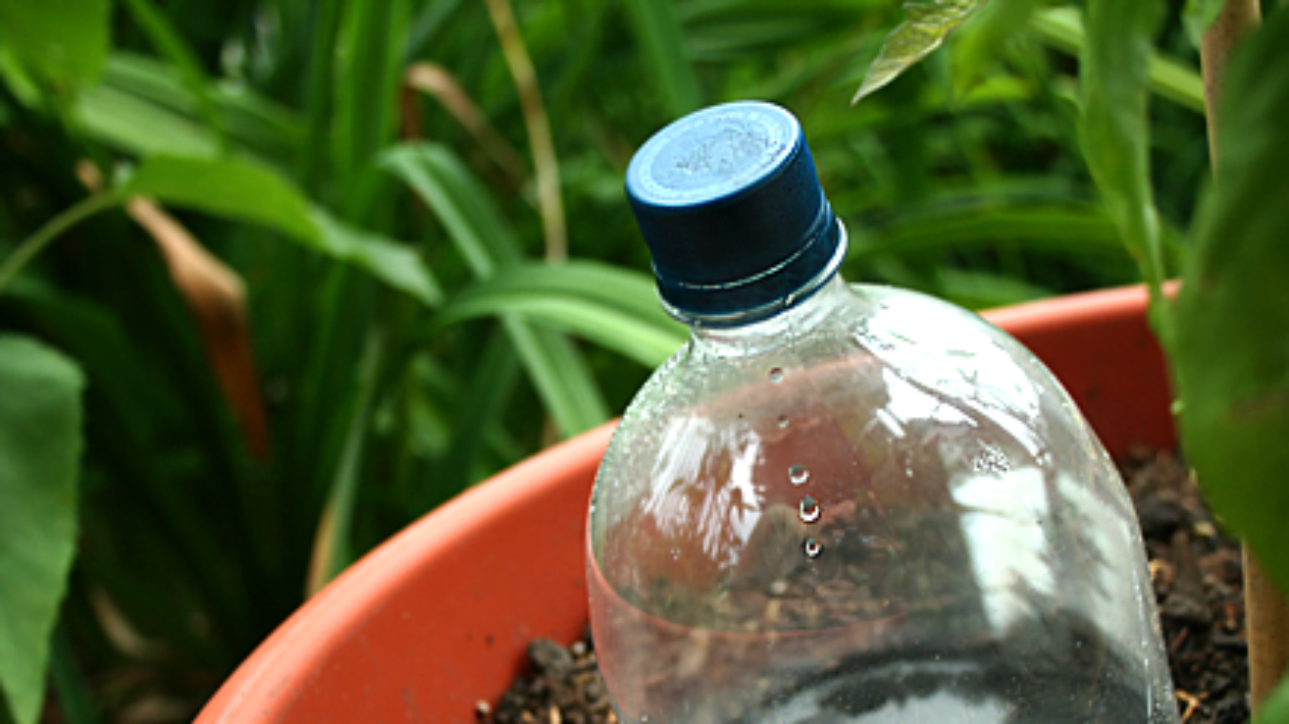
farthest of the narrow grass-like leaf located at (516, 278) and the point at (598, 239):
point at (598, 239)
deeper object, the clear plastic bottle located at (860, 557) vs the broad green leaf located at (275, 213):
broad green leaf
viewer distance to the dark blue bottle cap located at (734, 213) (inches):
11.2
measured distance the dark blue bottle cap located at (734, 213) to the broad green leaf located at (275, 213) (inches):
6.4
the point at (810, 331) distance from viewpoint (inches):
12.7
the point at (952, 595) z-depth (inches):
13.5
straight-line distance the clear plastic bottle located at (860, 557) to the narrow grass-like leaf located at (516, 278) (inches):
6.5
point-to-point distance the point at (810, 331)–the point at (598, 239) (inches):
12.1
